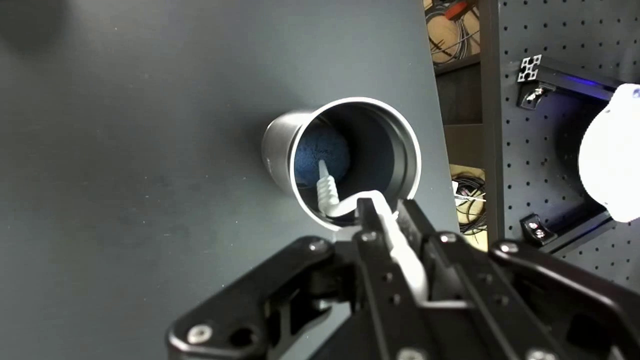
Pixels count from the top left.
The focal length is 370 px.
<question>i need the depth for the perforated panel located at (x=530, y=165)
I need it in mm. Number only.</question>
<answer>512</answer>
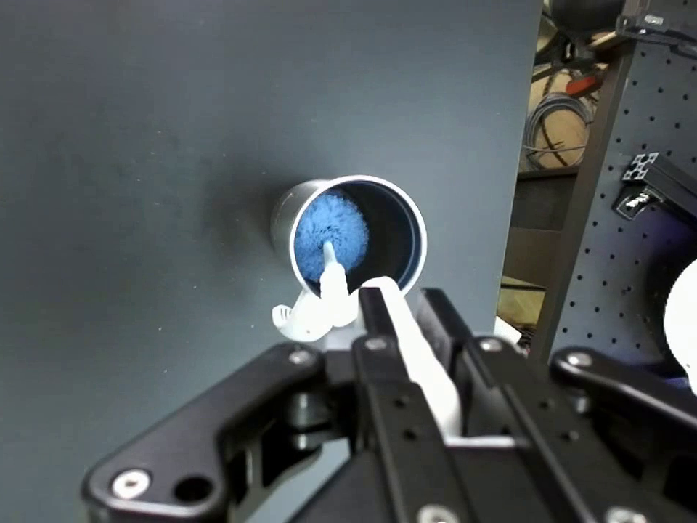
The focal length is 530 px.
<question>i need the depth for the surface at (x=630, y=33)
I need it in mm. Number only.</question>
<answer>560</answer>
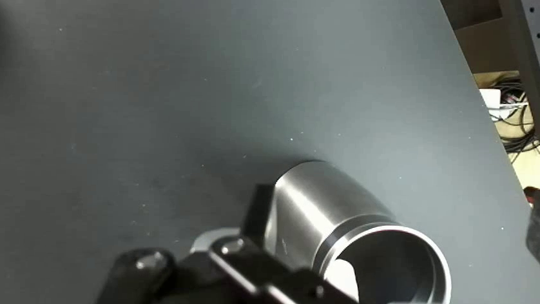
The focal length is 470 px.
<question>i need the depth for the surface at (x=13, y=231)
I need it in mm. Number only.</question>
<answer>480</answer>
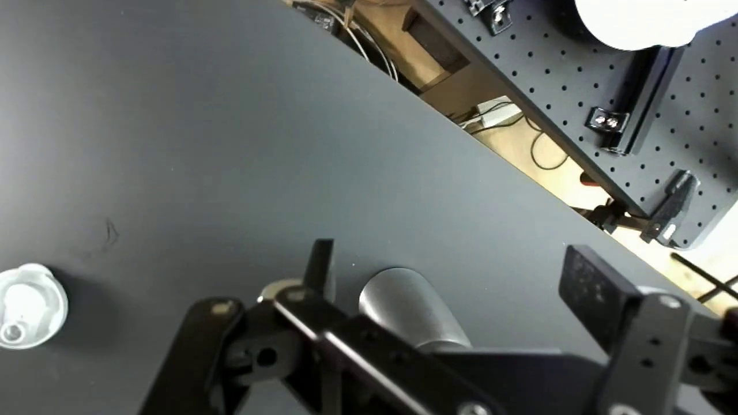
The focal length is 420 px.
<question>i need the depth for the perforated black board located at (x=577, y=75)
I need it in mm. Number only.</question>
<answer>519</answer>
